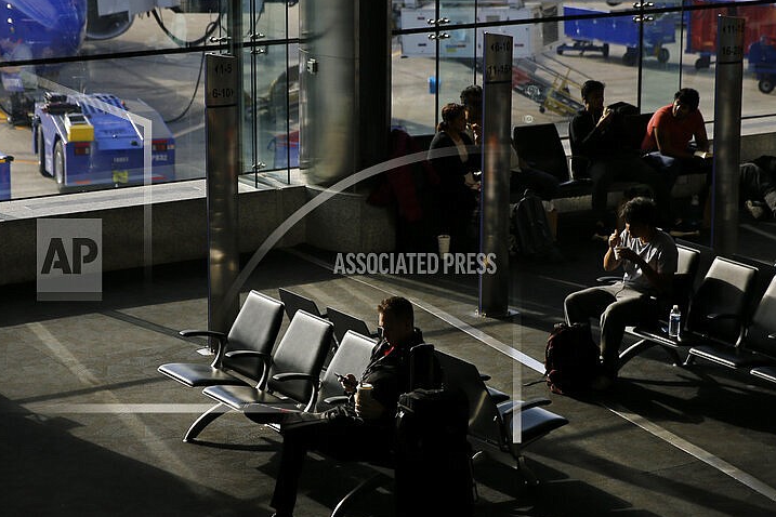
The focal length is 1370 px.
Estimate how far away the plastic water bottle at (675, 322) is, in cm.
912.5
